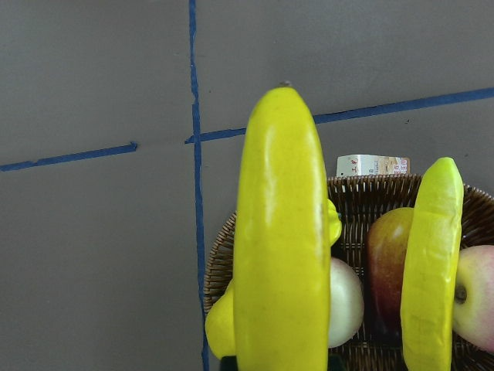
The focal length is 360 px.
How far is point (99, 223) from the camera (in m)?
0.481
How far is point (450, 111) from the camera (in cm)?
36.5
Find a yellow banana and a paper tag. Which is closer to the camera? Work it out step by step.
Yellow banana: at (433, 250), depth ~ 26.4 cm
Paper tag: at (352, 164), depth ~ 38.1 cm
Depths: 26.4 < 38.1
Closer: yellow banana
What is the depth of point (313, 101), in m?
0.410
